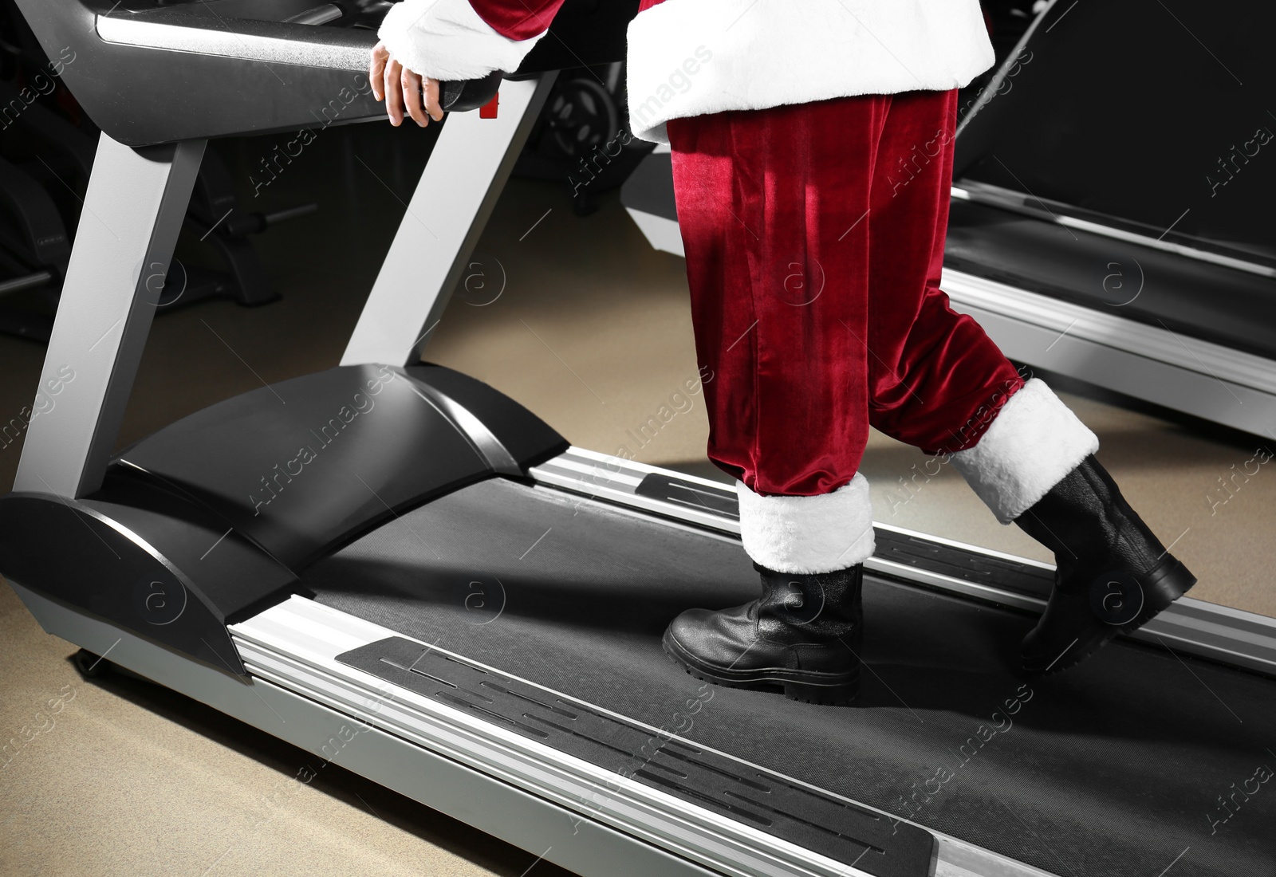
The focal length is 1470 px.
Prompt: The boot sole at pixel [771, 679]: how long? Report lengths in feet.
Response: I'd put the boot sole at pixel [771, 679] at 1.0 ft.

Prompt: Tell me the width of the white fur cuff on pants at pixel [1025, 451] in the real world. Report lengths in feet.
Response: Close to 0.6 ft.

Prompt: Please report the distance between the lens and the red velvet pants at pixel [829, 287]. Report lengths in feet.
Response: Depth: 6.5 ft.

Prompt: Judging from the image, how far is the gray metal frame at pixel [106, 312] from the white fur cuff on pants at pixel [1025, 451]? Report lengths in feet.
Response: The distance is about 4.8 ft.

Prompt: The boot shaft at pixel [1090, 523] to the red velvet pants at pixel [829, 287], how far? Report lengths in feet.
Response: They're about 1.8 ft apart.

